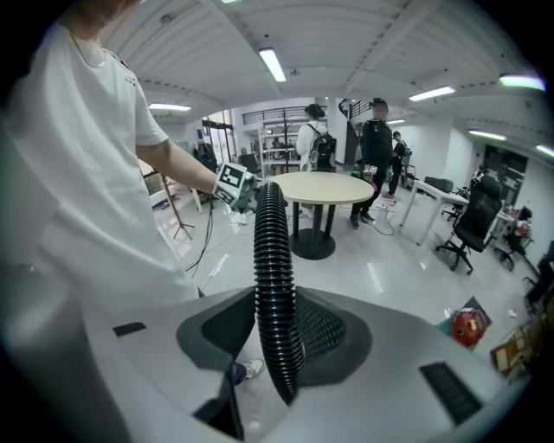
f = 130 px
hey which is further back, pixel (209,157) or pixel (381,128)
pixel (209,157)
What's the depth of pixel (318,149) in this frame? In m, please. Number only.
1.43
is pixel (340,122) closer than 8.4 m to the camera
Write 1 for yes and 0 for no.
1
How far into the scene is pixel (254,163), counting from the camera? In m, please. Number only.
3.60
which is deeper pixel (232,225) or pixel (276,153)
pixel (276,153)
